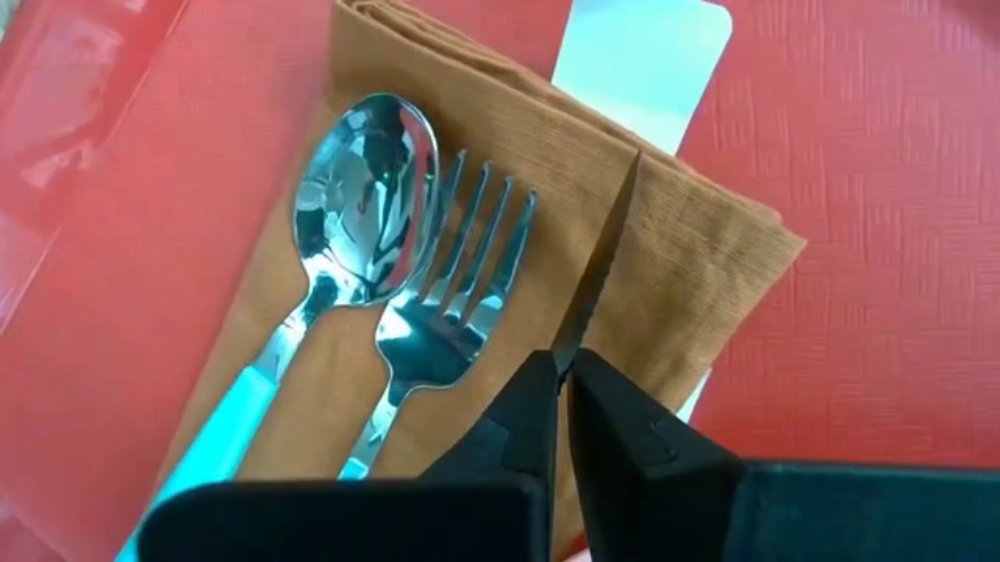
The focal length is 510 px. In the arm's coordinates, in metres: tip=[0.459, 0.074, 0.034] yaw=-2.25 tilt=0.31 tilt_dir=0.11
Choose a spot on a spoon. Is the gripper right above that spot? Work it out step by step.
Spoon: pixel (350, 172)
Going straight down, the gripper lands at: (571, 334)
Offset right in the picture ≈ -0.055 m
Offset up in the picture ≈ 0.042 m
Picture right, in the arm's axes = (cos(yaw), sin(yaw)) = (cos(-2.25), sin(-2.25)) = (-0.628, -0.778)
Picture up, in the arm's axes = (-sin(yaw), cos(yaw)) = (0.778, -0.628)
Move = offset right × picture right + offset up × picture up = -0.055 × (-0.628, -0.778) + 0.042 × (0.778, -0.628) = (0.067, 0.016) m
Goal = tip + move = (0.459, 0.074) + (0.067, 0.016) = (0.526, 0.090) m
Length of the move = √(0.067² + 0.016²) = 0.069 m
Lined up (within 0.02 m)? 0.069 ≥ 0.02, so no
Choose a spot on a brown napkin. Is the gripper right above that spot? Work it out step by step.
Brown napkin: pixel (539, 289)
Going straight down, the gripper lands at: (571, 334)
Offset right in the picture ≈ -0.006 m
Offset up in the picture ≈ 0.014 m
Picture right, in the arm's axes = (cos(yaw), sin(yaw)) = (cos(-2.25), sin(-2.25)) = (-0.628, -0.778)
Picture up, in the arm's axes = (-sin(yaw), cos(yaw)) = (0.778, -0.628)
Move = offset right × picture right + offset up × picture up = -0.006 × (-0.628, -0.778) + 0.014 × (0.778, -0.628) = (0.015, -0.004) m
Goal = tip + move = (0.459, 0.074) + (0.015, -0.004) = (0.474, 0.070) m
Length of the move = √(0.015² + (-0.004)²) = 0.016 m
Lined up (within 0.02 m)? 0.016 < 0.02, so yes
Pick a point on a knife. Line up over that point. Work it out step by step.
Knife: pixel (599, 266)
Going straight down, the gripper lands at: (571, 334)
Offset right in the picture ≈ 0.008 m
Offset up in the picture ≈ 0.020 m
Picture right, in the arm's axes = (cos(yaw), sin(yaw)) = (cos(-2.25), sin(-2.25)) = (-0.628, -0.778)
Picture up, in the arm's axes = (-sin(yaw), cos(yaw)) = (0.778, -0.628)
Move = offset right × picture right + offset up × picture up = 0.008 × (-0.628, -0.778) + 0.020 × (0.778, -0.628) = (0.011, -0.019) m
Goal = tip + move = (0.459, 0.074) + (0.011, -0.019) = (0.470, 0.055) m
Length of the move = √(0.011² + (-0.019)²) = 0.022 m
Lined up before moving (within 0.02 m)? 0.022 ≥ 0.02, so no
